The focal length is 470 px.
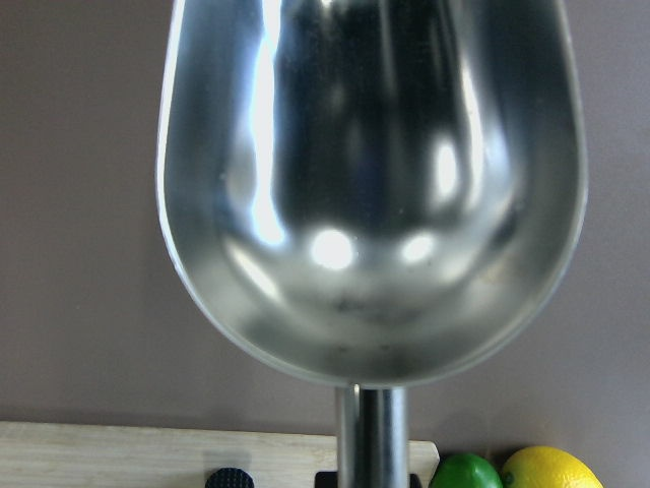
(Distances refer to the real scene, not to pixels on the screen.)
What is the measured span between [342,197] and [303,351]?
54 mm

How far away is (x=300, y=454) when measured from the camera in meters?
0.342

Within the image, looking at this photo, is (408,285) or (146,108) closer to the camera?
(408,285)

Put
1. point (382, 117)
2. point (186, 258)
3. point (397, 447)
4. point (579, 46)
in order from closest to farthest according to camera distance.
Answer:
point (397, 447) → point (186, 258) → point (382, 117) → point (579, 46)

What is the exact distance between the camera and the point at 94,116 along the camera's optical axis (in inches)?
10.00

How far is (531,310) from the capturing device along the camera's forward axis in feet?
0.489

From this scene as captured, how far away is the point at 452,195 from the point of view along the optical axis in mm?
160

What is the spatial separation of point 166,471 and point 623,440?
37.5cm

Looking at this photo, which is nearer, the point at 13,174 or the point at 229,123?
the point at 229,123

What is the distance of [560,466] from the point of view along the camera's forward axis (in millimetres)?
347

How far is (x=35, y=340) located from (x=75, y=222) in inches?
3.45

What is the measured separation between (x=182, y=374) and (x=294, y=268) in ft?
0.677

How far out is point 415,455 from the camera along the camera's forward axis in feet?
1.170

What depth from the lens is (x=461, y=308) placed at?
5.97 inches

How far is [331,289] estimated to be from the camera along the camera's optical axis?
0.154 m

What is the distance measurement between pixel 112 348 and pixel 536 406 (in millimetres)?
321

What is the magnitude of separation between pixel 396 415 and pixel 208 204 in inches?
3.25

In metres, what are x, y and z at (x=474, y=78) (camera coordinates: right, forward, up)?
(0.050, 0.158, 0.055)

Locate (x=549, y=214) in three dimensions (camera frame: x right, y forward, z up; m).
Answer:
(0.074, 0.155, 0.009)

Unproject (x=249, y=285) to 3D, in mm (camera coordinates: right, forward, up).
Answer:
(-24, 146, -13)

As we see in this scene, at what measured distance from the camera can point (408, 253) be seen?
15.8 cm

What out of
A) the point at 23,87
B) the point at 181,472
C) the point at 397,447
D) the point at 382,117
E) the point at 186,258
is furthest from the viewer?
the point at 181,472

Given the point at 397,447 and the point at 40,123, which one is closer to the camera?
the point at 397,447
